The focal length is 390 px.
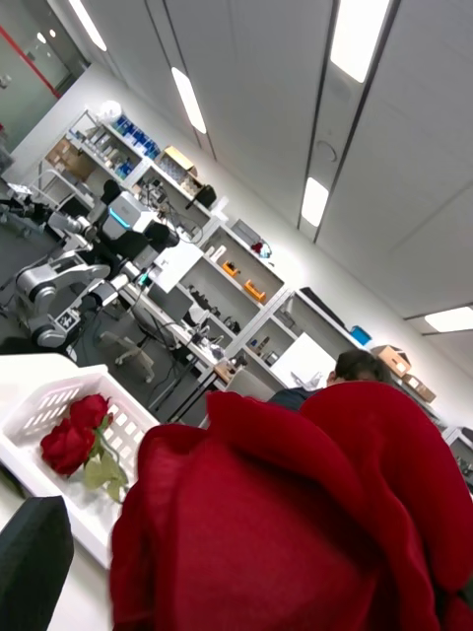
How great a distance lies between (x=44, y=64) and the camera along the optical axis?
6088 mm

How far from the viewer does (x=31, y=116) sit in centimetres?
616.8

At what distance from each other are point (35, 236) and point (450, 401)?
20.134 ft

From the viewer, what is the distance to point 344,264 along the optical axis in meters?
5.567

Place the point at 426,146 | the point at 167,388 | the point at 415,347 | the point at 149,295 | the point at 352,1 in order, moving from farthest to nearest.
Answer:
the point at 415,347 > the point at 167,388 > the point at 149,295 > the point at 426,146 > the point at 352,1

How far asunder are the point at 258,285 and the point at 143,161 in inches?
103.55

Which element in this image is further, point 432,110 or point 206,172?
point 206,172

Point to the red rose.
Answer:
(295, 522)

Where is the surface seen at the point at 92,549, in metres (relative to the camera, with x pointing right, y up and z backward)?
(-0.187, -0.307, -0.502)

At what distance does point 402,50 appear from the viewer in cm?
214.2

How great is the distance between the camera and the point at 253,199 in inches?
235.88

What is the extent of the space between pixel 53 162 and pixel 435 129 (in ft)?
18.344

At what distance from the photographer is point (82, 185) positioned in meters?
6.002

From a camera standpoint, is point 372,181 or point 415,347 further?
point 415,347

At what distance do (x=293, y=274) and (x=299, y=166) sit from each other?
1.870m

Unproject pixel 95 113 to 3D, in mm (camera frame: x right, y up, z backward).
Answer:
(-2217, 3221, -6102)

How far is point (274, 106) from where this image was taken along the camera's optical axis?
3650mm

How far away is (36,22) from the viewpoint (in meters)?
5.778
